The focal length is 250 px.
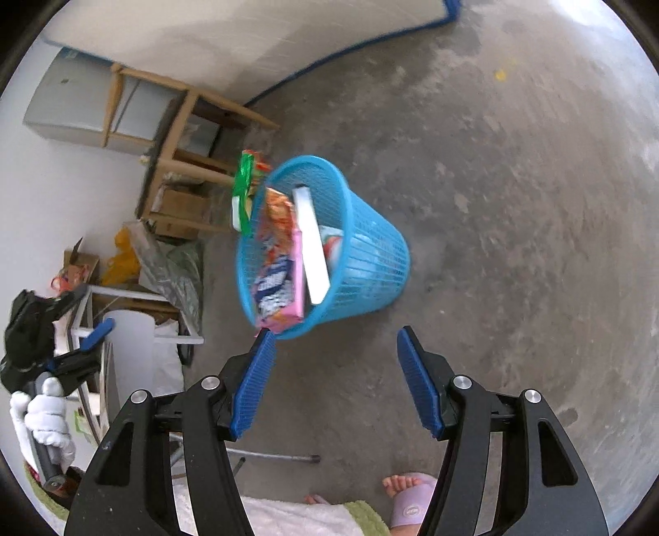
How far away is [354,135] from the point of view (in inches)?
25.69

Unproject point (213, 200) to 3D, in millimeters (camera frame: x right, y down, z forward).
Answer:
(-720, -411, 1297)

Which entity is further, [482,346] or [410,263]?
[410,263]

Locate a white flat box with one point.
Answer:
[313, 247]

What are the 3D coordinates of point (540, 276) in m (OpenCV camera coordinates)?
(0.347, 0.008, 0.332)

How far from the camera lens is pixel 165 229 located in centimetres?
123.8

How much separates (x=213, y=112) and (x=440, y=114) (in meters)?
1.181

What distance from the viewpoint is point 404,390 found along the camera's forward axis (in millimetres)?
470

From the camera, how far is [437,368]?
3.35 inches

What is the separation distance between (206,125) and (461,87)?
1589 millimetres

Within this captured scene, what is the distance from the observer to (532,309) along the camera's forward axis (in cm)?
33.5

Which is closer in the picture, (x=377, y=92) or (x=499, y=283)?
(x=499, y=283)

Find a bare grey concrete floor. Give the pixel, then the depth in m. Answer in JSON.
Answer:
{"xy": [515, 206], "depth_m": 0.372}

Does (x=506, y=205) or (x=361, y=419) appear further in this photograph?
(x=361, y=419)

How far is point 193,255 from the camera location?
3.975 ft

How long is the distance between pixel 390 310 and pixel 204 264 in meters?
1.124

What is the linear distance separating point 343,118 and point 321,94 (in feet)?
0.757

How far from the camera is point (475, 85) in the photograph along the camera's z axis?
1.378 ft

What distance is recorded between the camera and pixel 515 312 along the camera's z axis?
355mm
